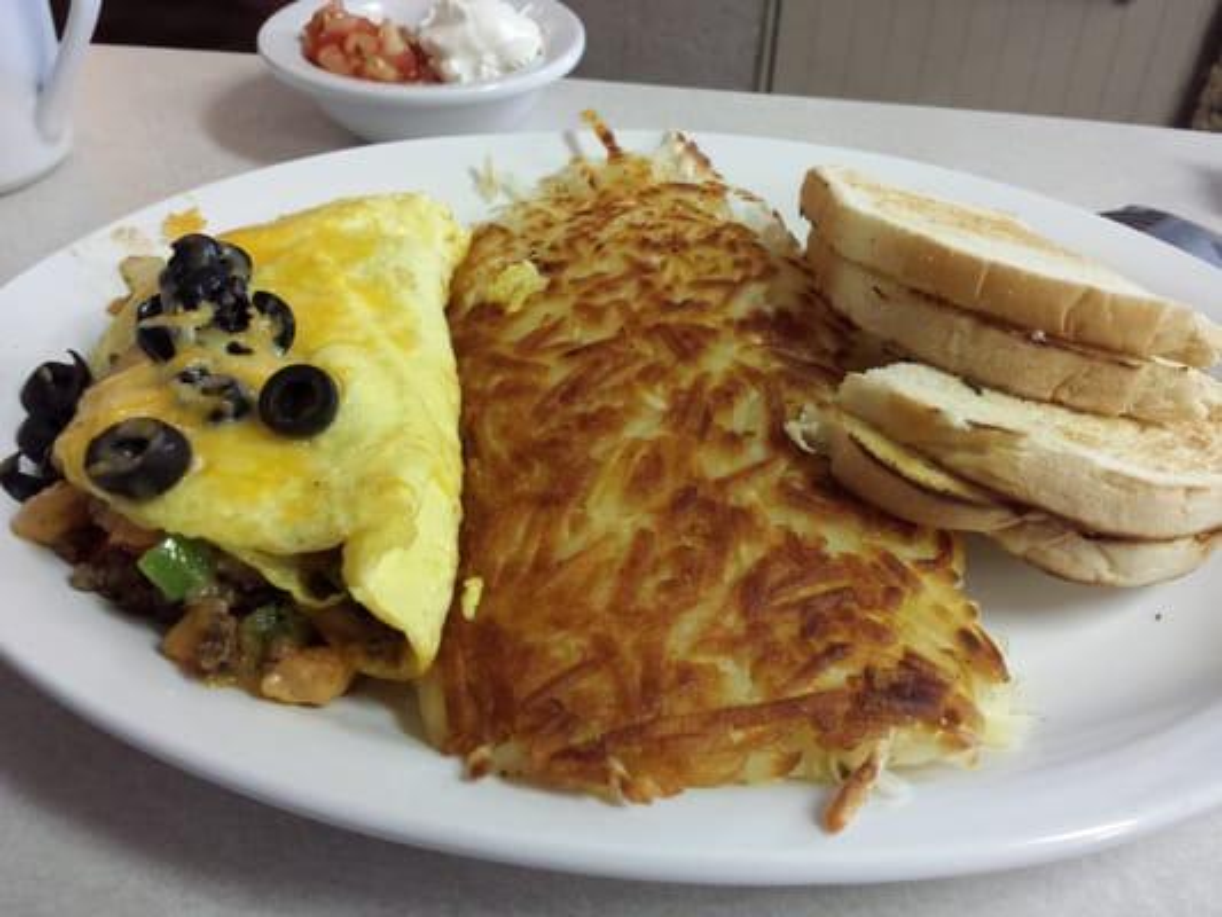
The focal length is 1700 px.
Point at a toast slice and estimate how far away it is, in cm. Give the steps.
Pixel: (1009, 349)
Endpoints: (821, 285), (1220, 409)
Size in pixels = √((1220 − 821)² + (409 − 285)²) = 418 px
Real size ≈ 10.6 cm
Depth = focal length × real size / size in pixels = 1700 × 10.6 / 418 = 43.1 cm
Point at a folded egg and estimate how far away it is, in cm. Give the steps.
Pixel: (335, 466)
Endpoints: (290, 218), (400, 672)
Size in pixels = √((400 − 290)² + (672 − 218)²) = 467 px
Real size ≈ 10.5 cm
Depth = focal length × real size / size in pixels = 1700 × 10.5 / 467 = 38.2 cm
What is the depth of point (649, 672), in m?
0.358
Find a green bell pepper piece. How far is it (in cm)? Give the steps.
Pixel: (177, 567)
Endpoints: (138, 560), (214, 574)
Size in pixels = √((214 − 138)² + (574 − 560)²) = 77 px
Real size ≈ 1.7 cm
Depth = focal length × real size / size in pixels = 1700 × 1.7 / 77 = 37.5 cm
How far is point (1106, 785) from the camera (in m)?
0.349
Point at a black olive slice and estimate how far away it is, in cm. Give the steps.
Pixel: (138, 457)
Endpoints: (85, 464), (189, 452)
Size in pixels = √((189 − 85)² + (464 − 452)²) = 105 px
Real size ≈ 2.2 cm
Depth = focal length × real size / size in pixels = 1700 × 2.2 / 105 = 35.6 cm
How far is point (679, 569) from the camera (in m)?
0.376
